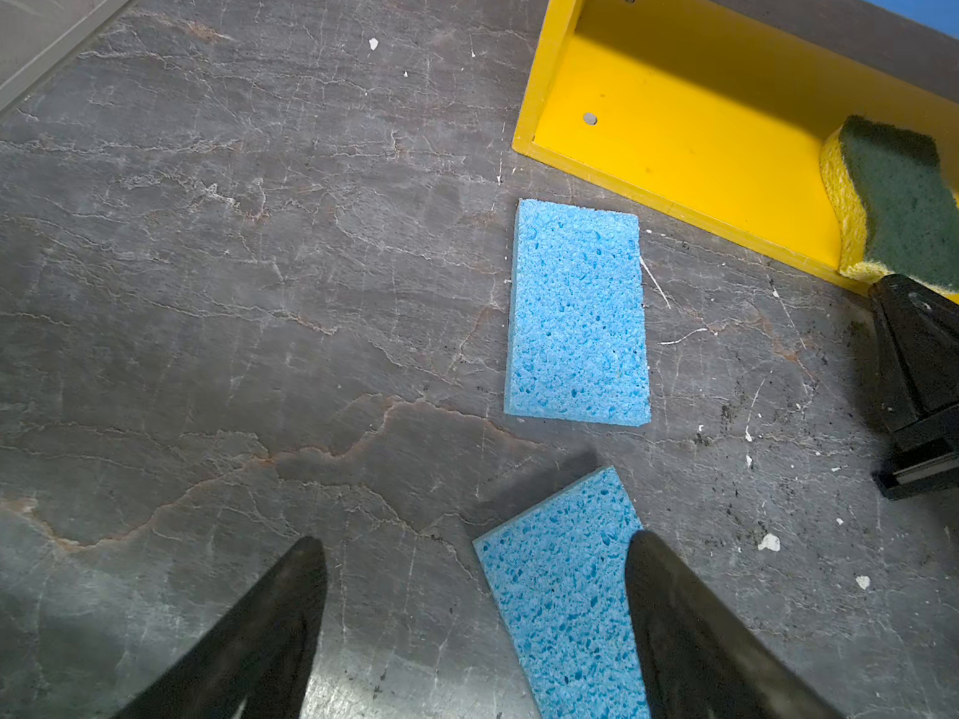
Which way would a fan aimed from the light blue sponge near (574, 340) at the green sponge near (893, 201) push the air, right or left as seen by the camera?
right

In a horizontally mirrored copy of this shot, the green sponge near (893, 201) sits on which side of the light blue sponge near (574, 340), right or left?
left

